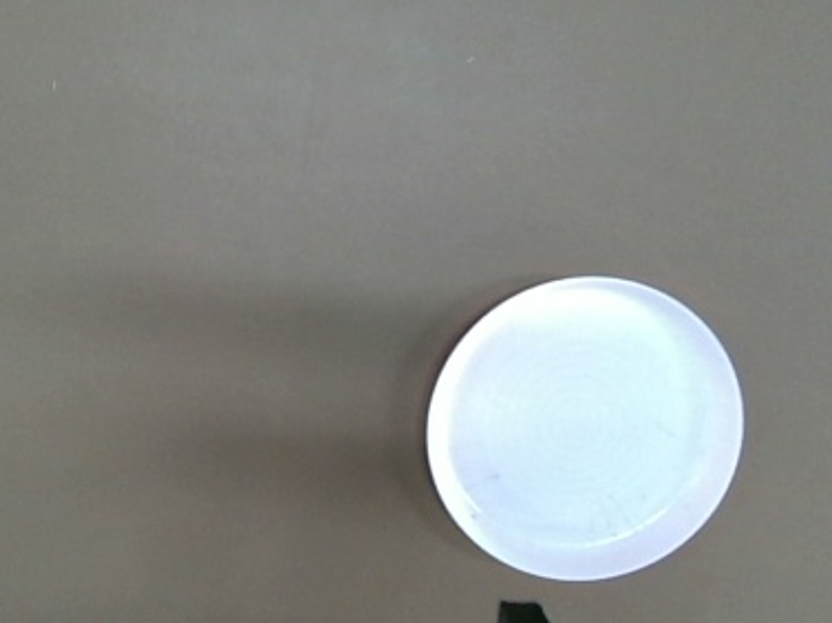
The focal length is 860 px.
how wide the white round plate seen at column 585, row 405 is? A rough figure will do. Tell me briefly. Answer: It's about 18 cm across.
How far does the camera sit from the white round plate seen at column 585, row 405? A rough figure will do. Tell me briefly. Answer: The camera is 51 cm from the white round plate seen at column 585, row 405.
